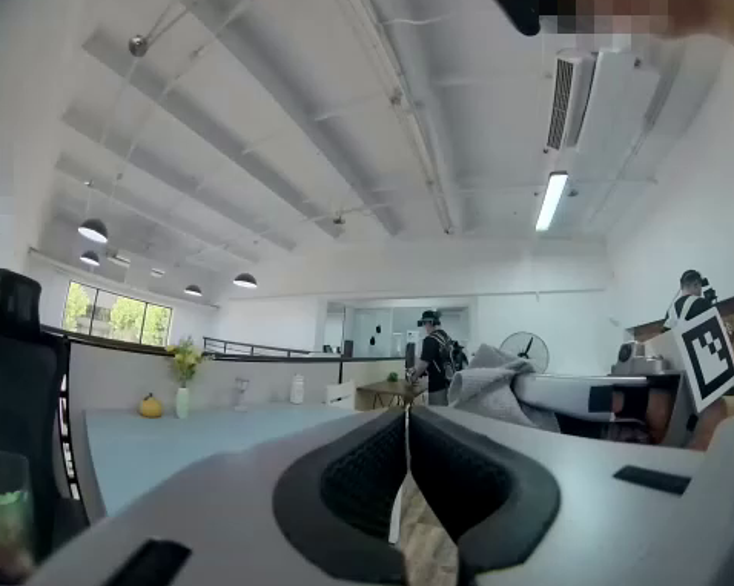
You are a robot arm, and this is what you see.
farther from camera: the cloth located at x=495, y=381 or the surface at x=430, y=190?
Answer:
the surface at x=430, y=190
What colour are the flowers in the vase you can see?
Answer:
Yellow
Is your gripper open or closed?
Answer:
My gripper looks closed, or very nearly so, with its two fingertips close together.
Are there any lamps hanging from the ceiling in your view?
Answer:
Yes, several lamps hang from the ceiling on the left.
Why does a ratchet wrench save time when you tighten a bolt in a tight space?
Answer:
It lets you swing the handle back and forth without lifting the tool off the bolt.
